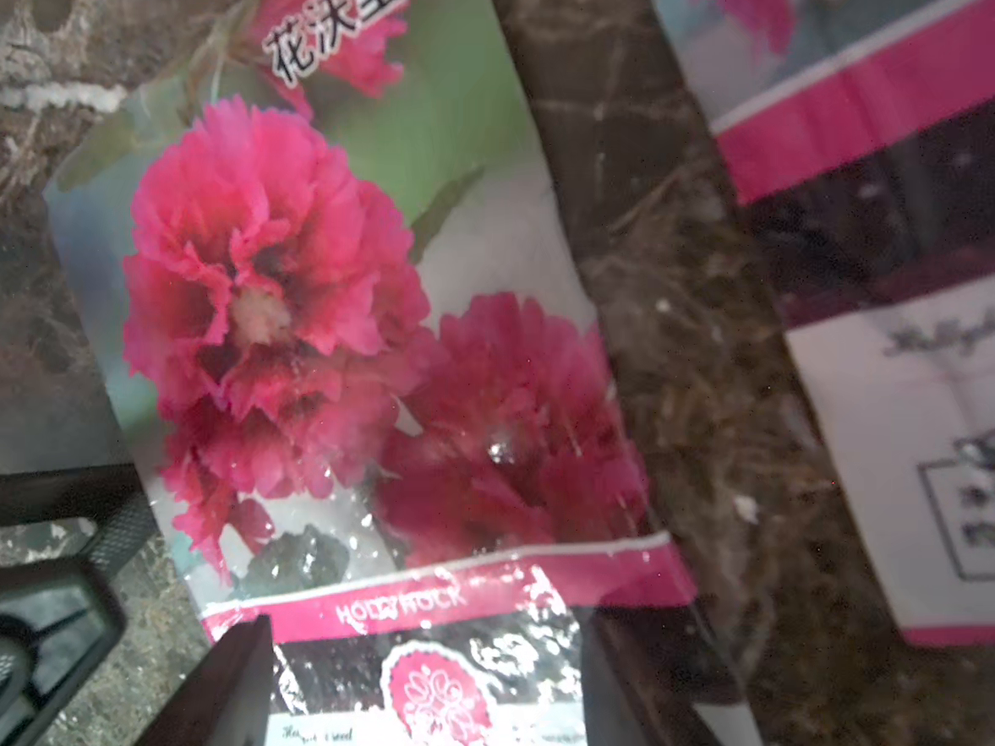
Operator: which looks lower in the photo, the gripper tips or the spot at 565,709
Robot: the spot at 565,709
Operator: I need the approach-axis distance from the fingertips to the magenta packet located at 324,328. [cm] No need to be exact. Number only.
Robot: 3
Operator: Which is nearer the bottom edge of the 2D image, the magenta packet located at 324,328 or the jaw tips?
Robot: the jaw tips
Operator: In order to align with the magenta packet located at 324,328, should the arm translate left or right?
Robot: left
